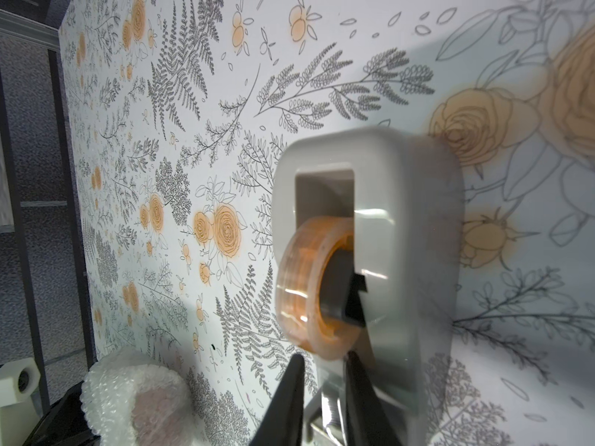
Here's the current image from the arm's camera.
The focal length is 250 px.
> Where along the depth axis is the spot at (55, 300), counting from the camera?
657mm.
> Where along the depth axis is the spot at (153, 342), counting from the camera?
358mm.
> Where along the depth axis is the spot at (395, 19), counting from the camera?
102mm.
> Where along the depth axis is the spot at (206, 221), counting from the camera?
228mm.
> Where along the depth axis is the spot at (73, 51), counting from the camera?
504mm.
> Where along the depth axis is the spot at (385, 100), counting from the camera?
108mm.
